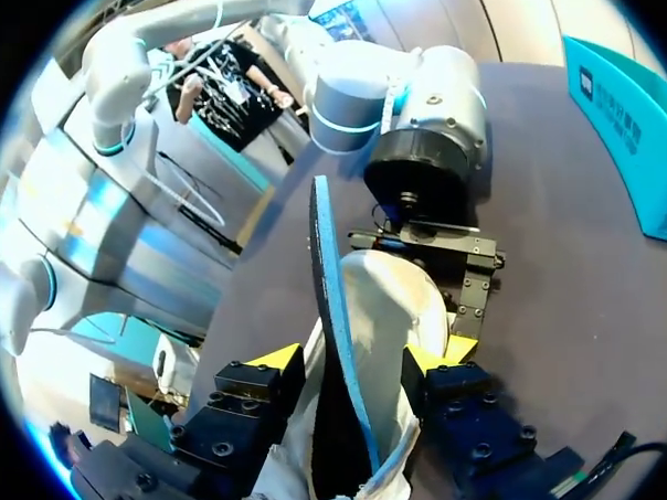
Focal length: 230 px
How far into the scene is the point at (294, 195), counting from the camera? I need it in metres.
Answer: Maybe 0.441 m.
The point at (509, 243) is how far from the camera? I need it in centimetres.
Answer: The point at (509, 243) sits about 18.0 cm away.
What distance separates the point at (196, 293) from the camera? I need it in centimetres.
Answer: Around 61.3 cm.
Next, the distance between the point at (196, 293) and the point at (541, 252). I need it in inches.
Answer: Looks like 30.7 in.
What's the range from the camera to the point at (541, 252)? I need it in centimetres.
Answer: The depth is 15.5 cm.
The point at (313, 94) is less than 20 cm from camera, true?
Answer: no
